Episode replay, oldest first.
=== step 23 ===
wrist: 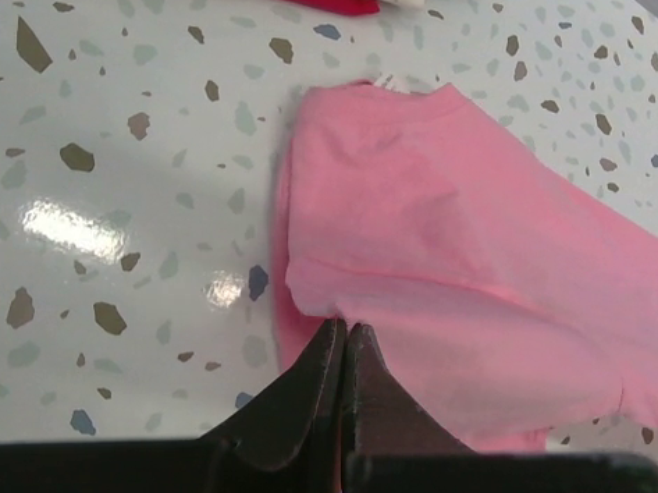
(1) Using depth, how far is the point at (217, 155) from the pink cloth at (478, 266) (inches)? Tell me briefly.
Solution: 7.1 in
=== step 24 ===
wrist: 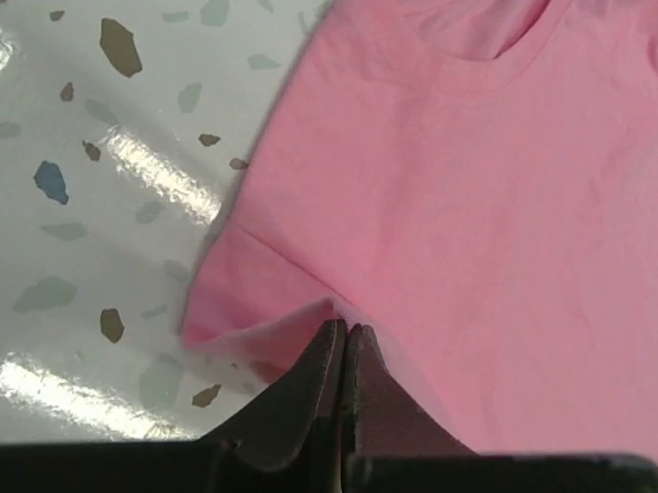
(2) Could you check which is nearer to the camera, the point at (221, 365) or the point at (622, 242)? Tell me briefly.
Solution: Looks like the point at (221, 365).
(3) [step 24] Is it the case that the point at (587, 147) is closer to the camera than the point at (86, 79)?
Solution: no
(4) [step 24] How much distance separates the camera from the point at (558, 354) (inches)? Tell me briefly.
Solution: Roughly 15.0 in.
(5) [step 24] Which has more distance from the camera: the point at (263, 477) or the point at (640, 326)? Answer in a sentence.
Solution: The point at (640, 326) is the farther one.
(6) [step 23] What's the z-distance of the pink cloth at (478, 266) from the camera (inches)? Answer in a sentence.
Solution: It's about 13.7 in away.
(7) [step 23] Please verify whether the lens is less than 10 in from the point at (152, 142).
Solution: no
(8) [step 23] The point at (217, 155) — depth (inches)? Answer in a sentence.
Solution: It's about 13.5 in away.
